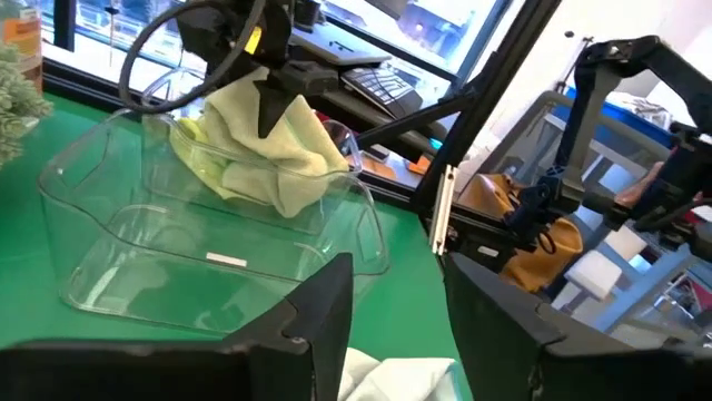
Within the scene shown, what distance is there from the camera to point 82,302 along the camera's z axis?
0.916 ft

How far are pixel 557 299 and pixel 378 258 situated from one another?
1.12 meters

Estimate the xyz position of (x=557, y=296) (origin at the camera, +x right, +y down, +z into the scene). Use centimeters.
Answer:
(66.5, 31.0, 119.8)

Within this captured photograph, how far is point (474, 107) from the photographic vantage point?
1.830 ft

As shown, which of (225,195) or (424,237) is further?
(424,237)

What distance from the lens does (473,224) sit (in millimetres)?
692

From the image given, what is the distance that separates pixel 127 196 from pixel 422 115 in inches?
16.23

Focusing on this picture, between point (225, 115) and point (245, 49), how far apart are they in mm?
79

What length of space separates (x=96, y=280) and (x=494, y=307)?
33.1 cm

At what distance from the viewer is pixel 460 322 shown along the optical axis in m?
0.09

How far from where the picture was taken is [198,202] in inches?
17.06

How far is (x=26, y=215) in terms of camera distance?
32.3 cm

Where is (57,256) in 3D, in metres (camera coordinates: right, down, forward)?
(-0.213, 0.037, 0.251)

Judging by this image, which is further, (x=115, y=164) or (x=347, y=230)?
(x=347, y=230)

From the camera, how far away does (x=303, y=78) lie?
337 millimetres

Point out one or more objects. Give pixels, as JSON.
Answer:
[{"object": "clear basket", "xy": [167, 256]}]

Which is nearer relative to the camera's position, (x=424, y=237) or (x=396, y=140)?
(x=424, y=237)

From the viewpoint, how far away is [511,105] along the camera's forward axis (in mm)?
3055
